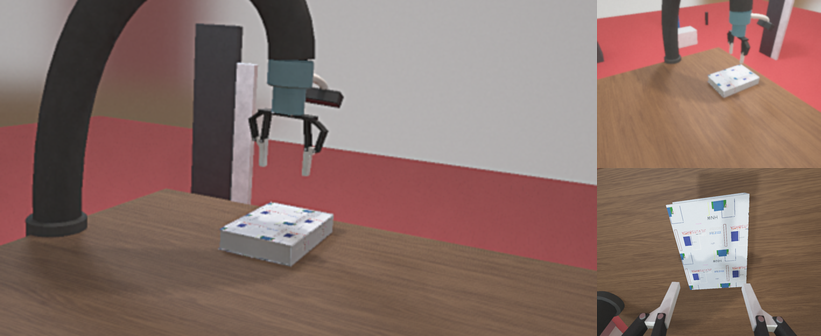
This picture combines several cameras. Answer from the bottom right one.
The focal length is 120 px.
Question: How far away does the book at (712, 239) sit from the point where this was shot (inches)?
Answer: It's about 7.8 in away.

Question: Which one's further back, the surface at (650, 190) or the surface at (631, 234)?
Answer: The surface at (631, 234), by depth.

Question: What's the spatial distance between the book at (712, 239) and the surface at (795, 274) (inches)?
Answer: My estimate is 8.4 in.

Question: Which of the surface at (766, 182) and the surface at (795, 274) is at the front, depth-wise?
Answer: The nearer one is the surface at (766, 182).

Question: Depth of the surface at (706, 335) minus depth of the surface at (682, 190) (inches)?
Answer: 8.7 in behind.

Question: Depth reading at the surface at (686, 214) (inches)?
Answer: The surface at (686, 214) sits about 7.1 in away.

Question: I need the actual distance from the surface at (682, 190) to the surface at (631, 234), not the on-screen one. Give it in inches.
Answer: About 5.3 in.

